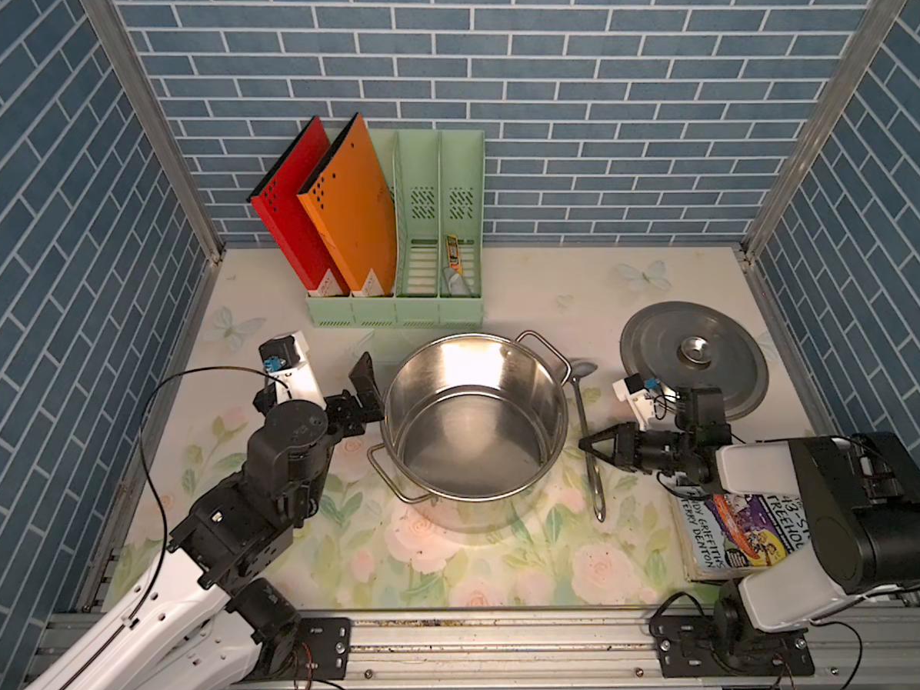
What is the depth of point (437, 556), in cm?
83.0
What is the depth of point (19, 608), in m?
0.715
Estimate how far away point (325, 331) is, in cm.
108.1
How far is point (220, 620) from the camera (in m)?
0.629
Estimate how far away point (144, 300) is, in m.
1.007
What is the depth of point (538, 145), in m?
1.068
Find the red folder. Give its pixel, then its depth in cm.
(277, 195), 90.6 cm
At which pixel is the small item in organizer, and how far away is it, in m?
(458, 282), 1.147 m
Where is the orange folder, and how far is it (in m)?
(349, 200), 0.909 m
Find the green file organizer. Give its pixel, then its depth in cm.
(439, 181), 112.5 cm
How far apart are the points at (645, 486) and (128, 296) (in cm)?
90.7
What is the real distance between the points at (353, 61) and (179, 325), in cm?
62.5
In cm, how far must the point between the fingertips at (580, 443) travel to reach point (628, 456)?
10.8
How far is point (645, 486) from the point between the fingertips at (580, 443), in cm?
12.1
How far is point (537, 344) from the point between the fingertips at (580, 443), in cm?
18.5
